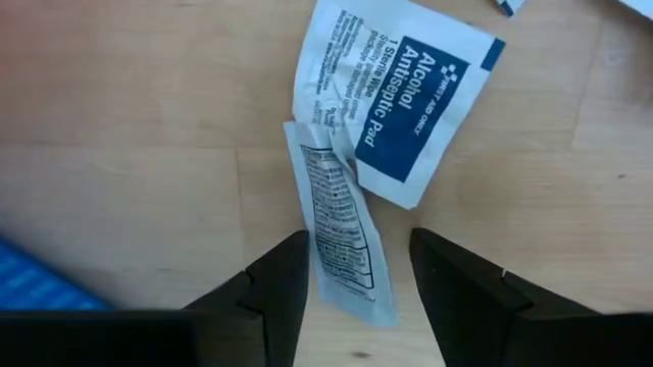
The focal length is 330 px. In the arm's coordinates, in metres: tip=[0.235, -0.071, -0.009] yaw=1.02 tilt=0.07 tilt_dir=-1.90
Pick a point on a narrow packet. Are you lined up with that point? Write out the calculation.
Narrow packet: at (342, 229)
Where the gripper would land: (359, 241)
Gap right in the picture ≈ -0.006 m
Gap up in the picture ≈ 0.007 m
Picture right, in the arm's axes = (cos(yaw), sin(yaw)) = (cos(1.02), sin(1.02)) = (0.523, 0.852)
Picture up, in the arm's axes = (-sin(yaw), cos(yaw)) = (-0.852, 0.523)
Move = gap right × picture right + gap up × picture up = -0.006 × (0.523, 0.852) + 0.007 × (-0.852, 0.523) = (-0.009, -0.001) m
New position = tip + move = (0.235, -0.071) + (-0.009, -0.001) = (0.226, -0.072) m
Length of the move = √((-0.009)² + (-0.001)²) = 0.009 m
Lined up (within 0.02 m)? 0.009 < 0.02, so yes
